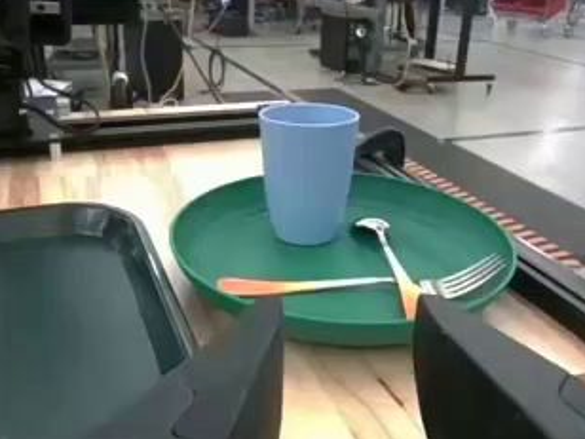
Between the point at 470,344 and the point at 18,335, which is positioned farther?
the point at 18,335

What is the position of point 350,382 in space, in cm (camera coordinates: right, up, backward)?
(3.4, -9.5, -36.1)

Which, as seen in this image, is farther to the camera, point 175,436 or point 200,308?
point 200,308

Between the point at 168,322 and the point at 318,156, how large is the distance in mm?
172

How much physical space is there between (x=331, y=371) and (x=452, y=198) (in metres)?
0.232

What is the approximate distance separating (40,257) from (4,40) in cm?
18.2

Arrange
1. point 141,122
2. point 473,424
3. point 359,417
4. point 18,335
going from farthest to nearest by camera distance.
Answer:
point 141,122, point 18,335, point 359,417, point 473,424

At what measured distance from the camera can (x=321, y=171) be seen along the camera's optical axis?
1.584ft

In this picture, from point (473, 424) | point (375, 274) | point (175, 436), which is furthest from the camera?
point (375, 274)

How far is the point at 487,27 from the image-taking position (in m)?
6.175

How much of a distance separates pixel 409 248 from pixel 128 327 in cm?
23.4

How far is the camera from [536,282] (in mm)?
446

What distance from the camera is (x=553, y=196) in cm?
316.4

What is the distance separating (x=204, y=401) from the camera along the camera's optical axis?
0.229ft

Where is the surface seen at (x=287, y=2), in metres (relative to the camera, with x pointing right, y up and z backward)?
(-0.040, 1.867, -5.326)

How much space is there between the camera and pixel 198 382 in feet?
0.242

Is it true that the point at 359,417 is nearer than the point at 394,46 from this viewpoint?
Yes

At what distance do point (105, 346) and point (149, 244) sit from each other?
106 mm

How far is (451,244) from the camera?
0.509 m

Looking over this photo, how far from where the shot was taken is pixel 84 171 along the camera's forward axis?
64.8cm

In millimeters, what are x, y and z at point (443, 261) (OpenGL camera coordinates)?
(120, -33, -491)

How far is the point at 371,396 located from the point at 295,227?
0.619ft

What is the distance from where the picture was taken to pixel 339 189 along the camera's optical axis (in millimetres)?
501
